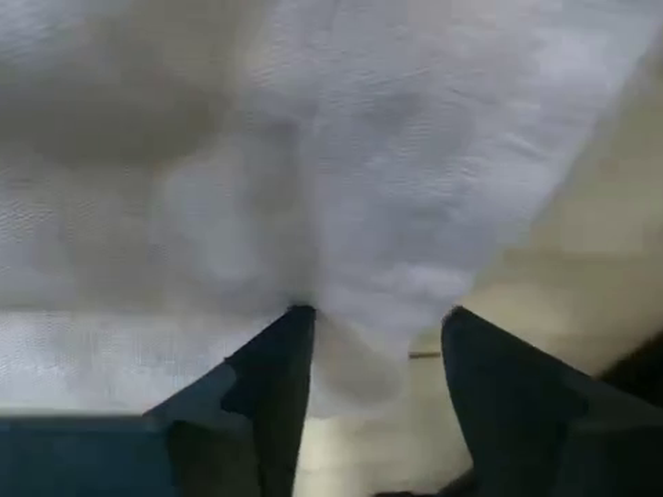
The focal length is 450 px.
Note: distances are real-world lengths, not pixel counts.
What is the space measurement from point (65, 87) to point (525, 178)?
0.077 meters

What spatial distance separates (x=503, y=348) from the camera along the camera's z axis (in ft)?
0.261

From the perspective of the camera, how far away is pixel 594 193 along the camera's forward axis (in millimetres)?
87

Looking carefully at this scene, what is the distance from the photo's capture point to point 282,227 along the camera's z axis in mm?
92

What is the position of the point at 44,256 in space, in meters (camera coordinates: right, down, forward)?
(-0.060, 0.002, 0.095)

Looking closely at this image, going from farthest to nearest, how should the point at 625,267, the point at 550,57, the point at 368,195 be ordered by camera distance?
the point at 625,267, the point at 368,195, the point at 550,57

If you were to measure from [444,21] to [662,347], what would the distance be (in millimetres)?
139

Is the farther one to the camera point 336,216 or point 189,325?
point 189,325

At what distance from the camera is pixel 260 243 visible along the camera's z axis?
0.095 meters

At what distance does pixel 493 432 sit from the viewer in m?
0.078

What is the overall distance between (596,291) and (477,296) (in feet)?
0.104

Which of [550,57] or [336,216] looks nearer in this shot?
[550,57]

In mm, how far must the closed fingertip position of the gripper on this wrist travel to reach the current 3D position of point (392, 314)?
8

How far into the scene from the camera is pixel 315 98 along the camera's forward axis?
0.222 feet

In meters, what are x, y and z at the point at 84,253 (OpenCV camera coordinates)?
(-0.051, 0.001, 0.095)

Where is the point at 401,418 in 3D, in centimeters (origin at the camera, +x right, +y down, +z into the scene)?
(2.8, 6.8, 17.7)

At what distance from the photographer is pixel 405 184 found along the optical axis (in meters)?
0.082

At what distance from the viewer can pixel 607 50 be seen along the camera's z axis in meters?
0.064

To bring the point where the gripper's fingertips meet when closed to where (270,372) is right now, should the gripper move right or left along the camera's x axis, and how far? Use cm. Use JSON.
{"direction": "left", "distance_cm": 2.3}

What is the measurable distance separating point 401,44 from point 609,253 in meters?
0.074

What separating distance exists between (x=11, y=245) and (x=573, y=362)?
0.161 metres

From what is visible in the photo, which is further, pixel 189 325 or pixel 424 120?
pixel 189 325

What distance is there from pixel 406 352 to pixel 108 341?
0.274ft

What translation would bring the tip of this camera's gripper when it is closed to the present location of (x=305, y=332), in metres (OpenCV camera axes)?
(-0.018, -0.002, -0.017)

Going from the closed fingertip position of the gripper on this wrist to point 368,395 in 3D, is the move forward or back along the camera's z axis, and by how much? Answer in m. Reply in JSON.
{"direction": "forward", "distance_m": 0.050}

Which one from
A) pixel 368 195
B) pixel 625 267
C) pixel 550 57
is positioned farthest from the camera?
pixel 625 267

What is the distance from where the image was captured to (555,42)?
63mm
